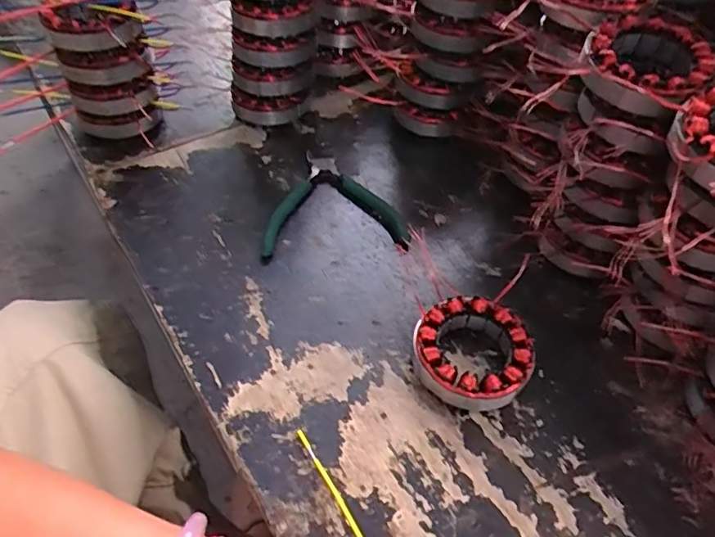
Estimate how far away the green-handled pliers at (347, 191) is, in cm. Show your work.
Edges: (262, 238), (411, 237)
Physical size across the line of sight ≈ 14.2 cm
Apparent size = √((411 - 262)² + (238 - 237)²) = 149 px
Focal length ≈ 560 px
Depth = focal length · physical size / apparent size = 560 · 14.2 / 149 = 53.4 cm
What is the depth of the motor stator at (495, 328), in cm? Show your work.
Edges: (412, 353), (535, 353)
Physical size across the line of sight ≈ 9.2 cm
Apparent size = 535 - 412 = 123 px
Depth = focal length · physical size / apparent size = 560 · 9.2 / 123 = 41.9 cm
